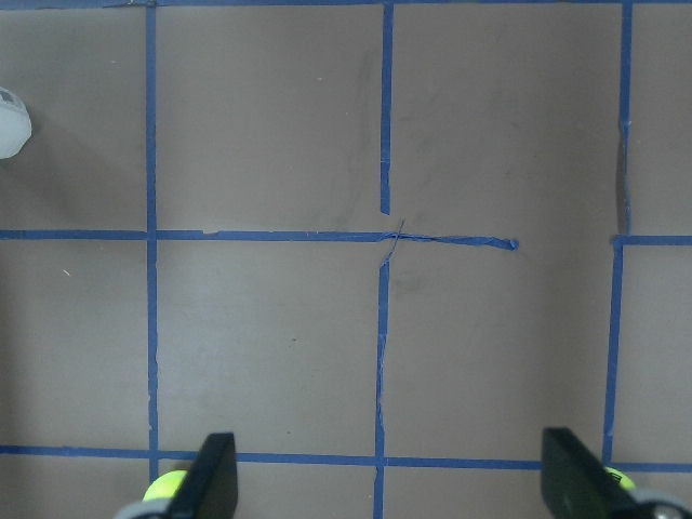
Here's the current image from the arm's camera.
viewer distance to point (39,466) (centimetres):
55.0
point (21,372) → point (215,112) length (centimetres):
35.3
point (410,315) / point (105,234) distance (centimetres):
33.5
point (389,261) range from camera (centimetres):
52.8
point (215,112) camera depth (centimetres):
52.1
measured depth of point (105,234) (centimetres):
53.2
